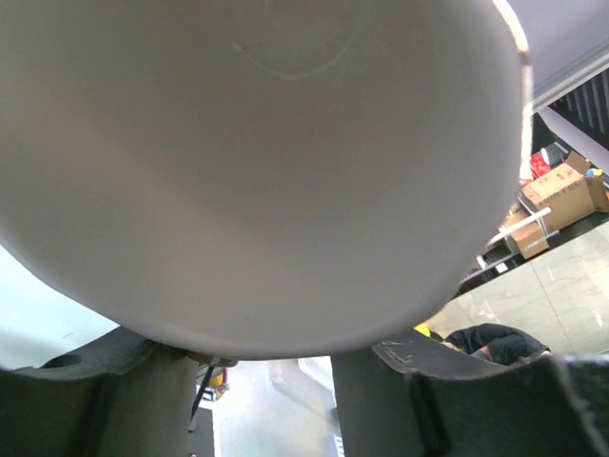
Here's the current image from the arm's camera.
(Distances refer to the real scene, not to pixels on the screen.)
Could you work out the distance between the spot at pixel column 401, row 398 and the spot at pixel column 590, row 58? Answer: My estimate is 33.9 inches.
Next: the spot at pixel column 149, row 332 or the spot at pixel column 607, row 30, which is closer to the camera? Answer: I'd say the spot at pixel column 149, row 332.
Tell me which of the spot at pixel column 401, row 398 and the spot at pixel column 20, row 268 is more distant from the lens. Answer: The spot at pixel column 20, row 268, I'd say.
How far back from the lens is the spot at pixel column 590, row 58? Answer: It's about 28.4 inches away.
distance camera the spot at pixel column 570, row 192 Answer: 139.8 inches or so.
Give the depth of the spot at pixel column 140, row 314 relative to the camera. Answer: Depth: 3.1 inches.
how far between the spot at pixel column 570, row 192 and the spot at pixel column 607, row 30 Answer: Looks like 129.8 inches.
